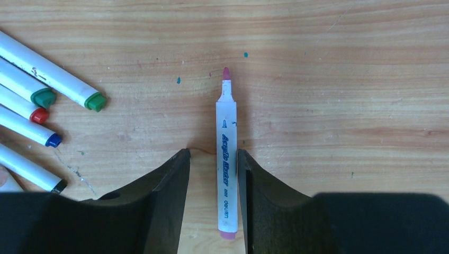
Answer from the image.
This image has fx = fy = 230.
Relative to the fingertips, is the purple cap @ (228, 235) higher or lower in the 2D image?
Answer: lower
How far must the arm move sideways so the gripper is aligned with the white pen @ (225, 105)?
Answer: 0.8 cm right
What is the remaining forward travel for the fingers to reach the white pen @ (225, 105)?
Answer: 1.7 cm
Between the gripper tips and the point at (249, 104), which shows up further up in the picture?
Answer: the point at (249, 104)
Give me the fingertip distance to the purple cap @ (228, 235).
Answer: 5.6 cm
